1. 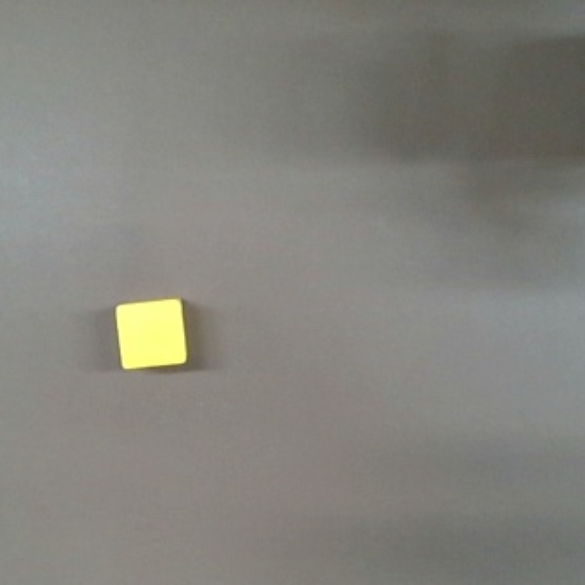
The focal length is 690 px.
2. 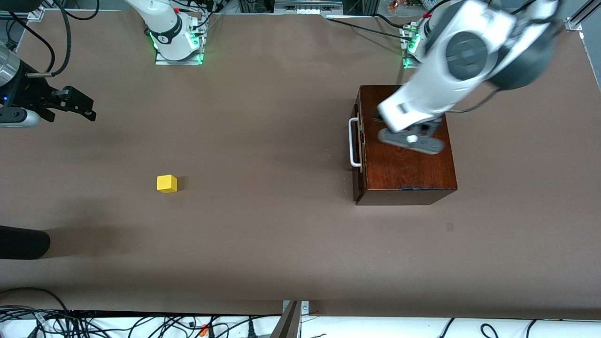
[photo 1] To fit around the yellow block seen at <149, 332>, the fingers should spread 5.3 centimetres.
